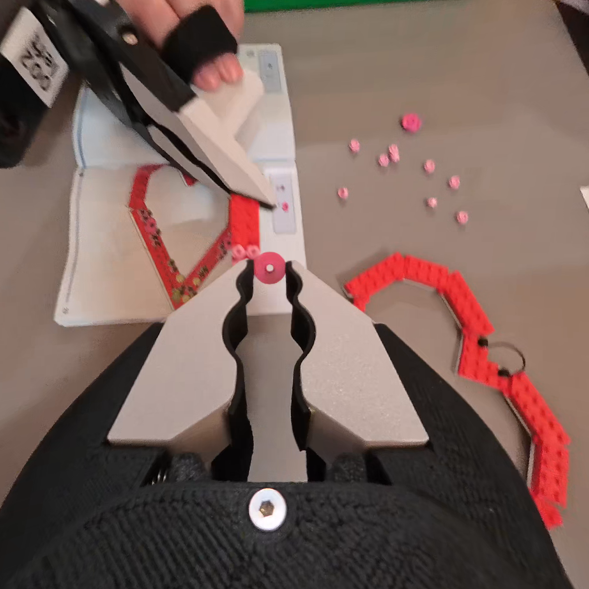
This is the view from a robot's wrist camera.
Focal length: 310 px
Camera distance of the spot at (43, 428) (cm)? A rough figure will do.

18 cm.

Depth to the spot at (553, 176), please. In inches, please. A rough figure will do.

Close to 11 in.

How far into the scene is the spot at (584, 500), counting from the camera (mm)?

Approximately 218 mm.

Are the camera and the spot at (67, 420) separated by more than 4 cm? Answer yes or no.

Yes

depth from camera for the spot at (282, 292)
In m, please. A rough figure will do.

Estimated at 0.23 m.

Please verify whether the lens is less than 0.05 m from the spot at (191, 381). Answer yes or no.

No

